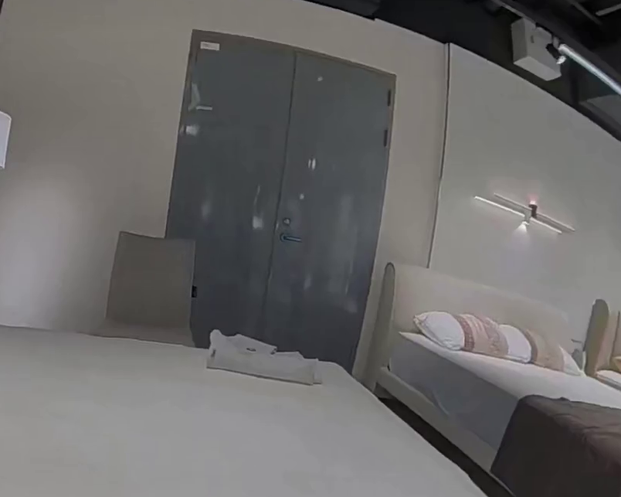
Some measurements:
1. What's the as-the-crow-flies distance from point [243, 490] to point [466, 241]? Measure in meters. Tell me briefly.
Close to 3.18 m.
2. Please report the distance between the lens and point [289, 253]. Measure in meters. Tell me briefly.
Somewhere near 3.03 m.
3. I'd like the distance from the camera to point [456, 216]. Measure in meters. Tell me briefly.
Estimated at 3.36 m.
